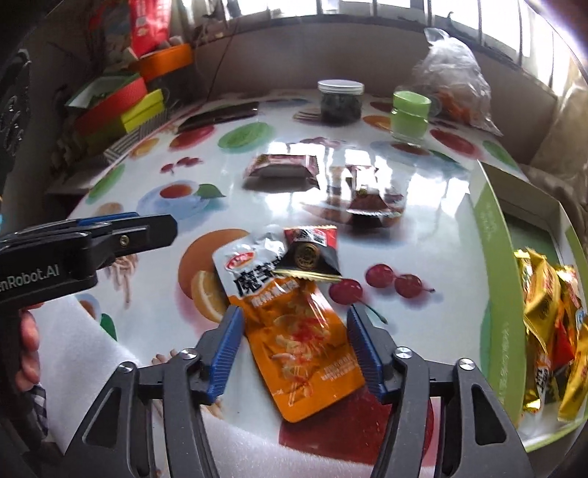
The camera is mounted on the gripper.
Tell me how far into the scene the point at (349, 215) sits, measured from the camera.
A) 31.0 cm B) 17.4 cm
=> B) 17.4 cm
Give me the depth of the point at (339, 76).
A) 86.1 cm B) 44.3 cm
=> B) 44.3 cm
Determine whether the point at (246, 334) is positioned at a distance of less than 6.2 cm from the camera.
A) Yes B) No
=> B) No
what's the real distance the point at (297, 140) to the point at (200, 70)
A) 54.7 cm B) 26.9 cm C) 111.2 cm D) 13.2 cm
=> A) 54.7 cm
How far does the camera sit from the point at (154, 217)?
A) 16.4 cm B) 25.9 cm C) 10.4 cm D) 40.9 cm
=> C) 10.4 cm
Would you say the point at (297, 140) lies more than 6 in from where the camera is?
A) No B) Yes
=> B) Yes
